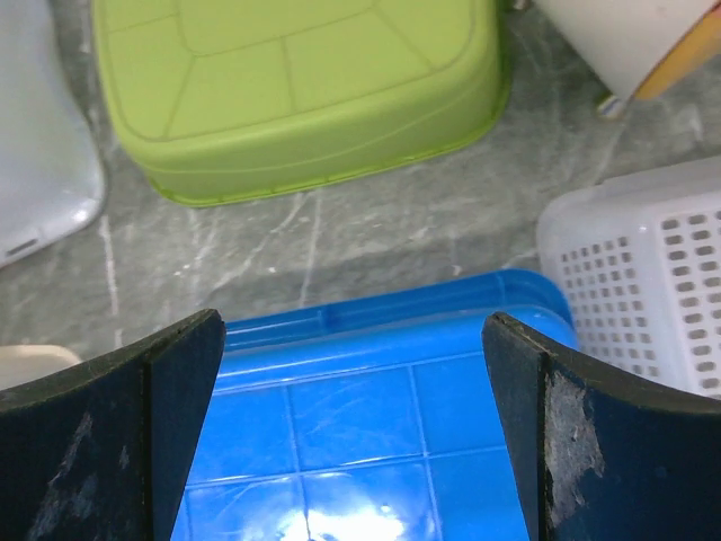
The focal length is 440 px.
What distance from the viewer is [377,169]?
15.38 inches

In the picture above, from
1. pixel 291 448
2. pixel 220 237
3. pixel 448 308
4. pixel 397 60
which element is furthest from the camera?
pixel 220 237

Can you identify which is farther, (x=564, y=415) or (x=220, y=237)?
(x=220, y=237)

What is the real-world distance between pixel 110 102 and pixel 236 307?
0.647 feet

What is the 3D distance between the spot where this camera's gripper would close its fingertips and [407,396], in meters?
0.118

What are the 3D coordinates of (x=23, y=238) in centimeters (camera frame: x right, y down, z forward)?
(-34.8, -2.9, 44.1)

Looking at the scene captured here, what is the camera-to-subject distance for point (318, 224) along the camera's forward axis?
40.2cm

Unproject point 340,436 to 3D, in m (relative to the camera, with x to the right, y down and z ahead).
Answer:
(-0.016, 0.098, 0.255)

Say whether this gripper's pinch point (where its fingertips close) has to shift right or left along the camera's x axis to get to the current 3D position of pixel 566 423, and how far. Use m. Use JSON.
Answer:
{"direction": "right", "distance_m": 0.044}

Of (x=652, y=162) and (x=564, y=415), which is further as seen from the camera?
(x=652, y=162)

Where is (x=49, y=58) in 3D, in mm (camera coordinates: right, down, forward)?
(-324, -212, 444)

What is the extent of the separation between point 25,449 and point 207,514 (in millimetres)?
242

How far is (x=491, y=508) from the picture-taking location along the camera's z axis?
241 mm

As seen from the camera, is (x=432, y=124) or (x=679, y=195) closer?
(x=679, y=195)

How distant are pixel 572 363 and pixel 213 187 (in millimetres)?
356

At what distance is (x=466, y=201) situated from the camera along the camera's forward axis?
385 millimetres

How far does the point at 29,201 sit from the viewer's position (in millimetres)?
398

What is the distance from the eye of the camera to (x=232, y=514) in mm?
262

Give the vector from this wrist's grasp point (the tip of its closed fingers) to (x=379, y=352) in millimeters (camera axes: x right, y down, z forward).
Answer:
(9, 32, 105)

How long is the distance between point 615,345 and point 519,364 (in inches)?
8.70

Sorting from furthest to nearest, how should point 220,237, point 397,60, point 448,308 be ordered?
point 220,237
point 448,308
point 397,60

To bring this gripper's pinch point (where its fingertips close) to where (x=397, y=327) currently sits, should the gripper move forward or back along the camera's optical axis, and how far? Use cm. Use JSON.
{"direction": "forward", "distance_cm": 11.1}

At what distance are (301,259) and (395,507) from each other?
8.76 inches

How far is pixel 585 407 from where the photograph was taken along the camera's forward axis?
8.5 centimetres

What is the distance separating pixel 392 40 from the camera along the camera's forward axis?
1.067ft

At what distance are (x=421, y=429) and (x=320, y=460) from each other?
6.2 cm

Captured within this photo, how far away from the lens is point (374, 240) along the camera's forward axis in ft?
1.291
